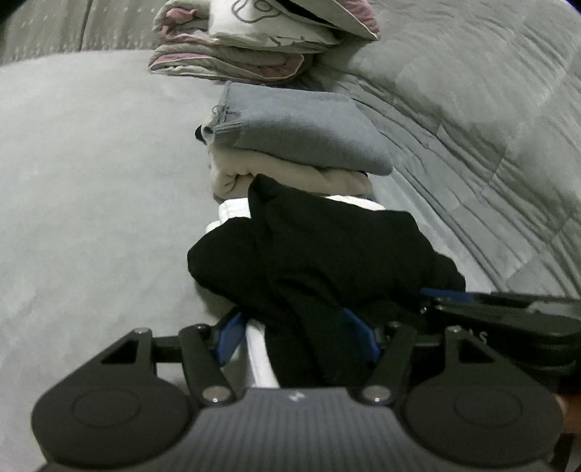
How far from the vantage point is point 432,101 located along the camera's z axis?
413 millimetres

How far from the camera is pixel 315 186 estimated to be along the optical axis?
10.74 inches

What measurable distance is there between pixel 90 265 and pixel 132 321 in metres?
0.060

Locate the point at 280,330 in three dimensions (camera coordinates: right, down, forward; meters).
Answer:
(-0.008, 0.039, 0.130)

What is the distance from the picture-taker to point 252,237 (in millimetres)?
158

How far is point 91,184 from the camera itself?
8.37 inches

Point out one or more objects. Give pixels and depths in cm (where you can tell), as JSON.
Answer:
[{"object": "white garment", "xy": [260, 363], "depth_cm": 12.5}, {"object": "black linkage", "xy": [508, 309]}, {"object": "folded black garment", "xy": [320, 261], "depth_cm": 14.0}, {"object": "grey bed cover", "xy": [91, 189], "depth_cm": 20.9}, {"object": "quilted grey blanket", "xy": [490, 127], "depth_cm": 32.7}]

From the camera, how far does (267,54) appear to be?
645 millimetres

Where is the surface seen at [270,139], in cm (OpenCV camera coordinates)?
(-2.4, -10.4, 23.6)

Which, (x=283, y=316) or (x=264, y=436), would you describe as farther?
(x=283, y=316)

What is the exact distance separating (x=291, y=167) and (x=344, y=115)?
0.109 meters

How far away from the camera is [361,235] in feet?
0.558

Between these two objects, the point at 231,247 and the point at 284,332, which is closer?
the point at 284,332

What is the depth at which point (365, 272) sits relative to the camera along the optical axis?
0.486ft

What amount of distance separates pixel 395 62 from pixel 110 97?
0.618 m

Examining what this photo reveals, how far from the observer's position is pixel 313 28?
58.1 centimetres

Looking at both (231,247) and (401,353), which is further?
(231,247)

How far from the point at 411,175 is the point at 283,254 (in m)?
0.399
